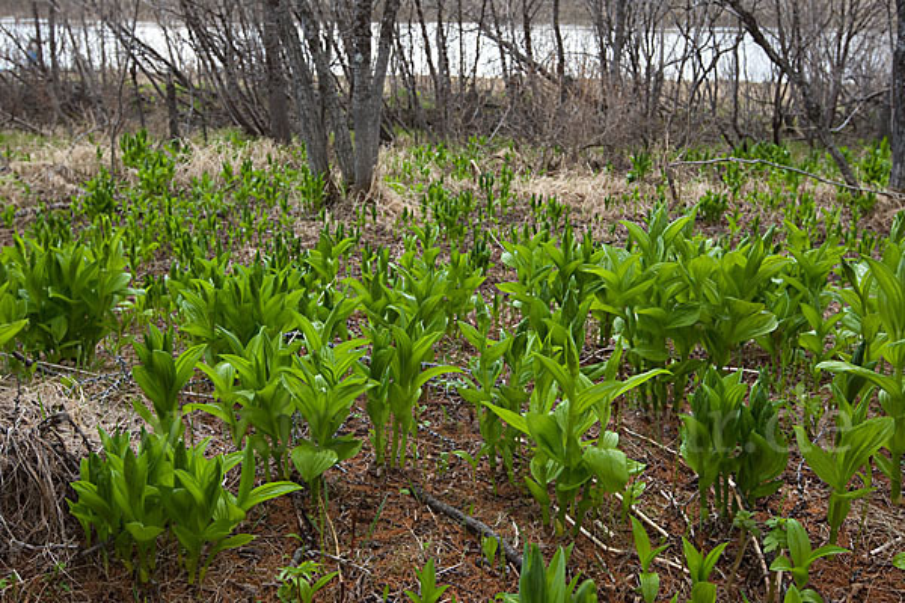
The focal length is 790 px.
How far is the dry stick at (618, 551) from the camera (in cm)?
221.0
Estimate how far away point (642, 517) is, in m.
2.34
